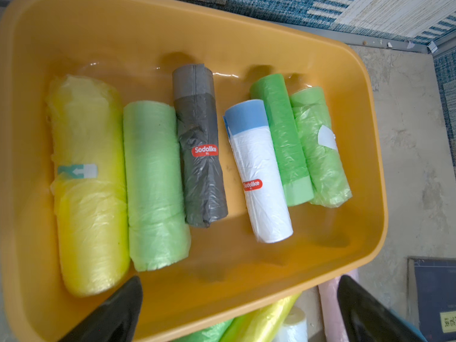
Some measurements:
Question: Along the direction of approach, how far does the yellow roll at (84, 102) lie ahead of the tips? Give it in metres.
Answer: 0.096

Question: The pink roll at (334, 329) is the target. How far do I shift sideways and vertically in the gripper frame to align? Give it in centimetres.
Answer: right 12.0, down 19.5

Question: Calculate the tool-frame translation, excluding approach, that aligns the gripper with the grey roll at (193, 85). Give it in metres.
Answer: left 0.044, up 0.070

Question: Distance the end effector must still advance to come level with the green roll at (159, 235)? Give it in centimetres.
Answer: 6.1

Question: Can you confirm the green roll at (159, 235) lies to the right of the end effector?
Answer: no

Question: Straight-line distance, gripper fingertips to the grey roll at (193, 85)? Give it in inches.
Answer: 6.4

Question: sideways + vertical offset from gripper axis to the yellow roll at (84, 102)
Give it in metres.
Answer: left 0.119, up 0.062

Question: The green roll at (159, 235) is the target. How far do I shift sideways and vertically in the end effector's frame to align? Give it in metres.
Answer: left 0.066, down 0.031

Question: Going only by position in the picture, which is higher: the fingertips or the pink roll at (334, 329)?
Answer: the fingertips

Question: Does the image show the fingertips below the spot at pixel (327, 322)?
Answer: no

